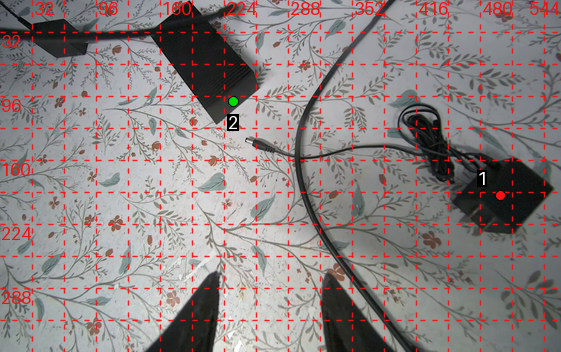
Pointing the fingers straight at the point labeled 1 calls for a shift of 7.3in right and 0.0in up.
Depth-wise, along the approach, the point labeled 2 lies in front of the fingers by 6.8in.
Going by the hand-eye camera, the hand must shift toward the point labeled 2 up.
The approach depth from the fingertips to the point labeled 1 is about 2.7in.
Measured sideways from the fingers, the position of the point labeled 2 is 1.6in left.
